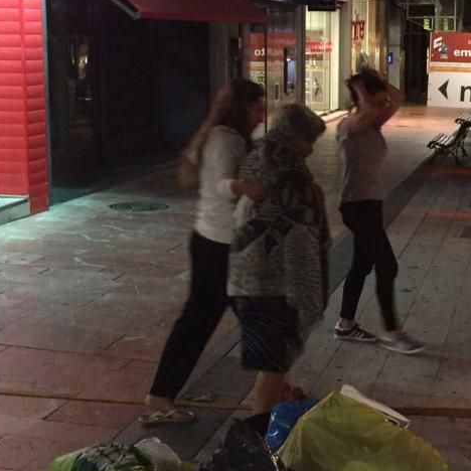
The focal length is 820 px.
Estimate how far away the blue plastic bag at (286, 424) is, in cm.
318.9
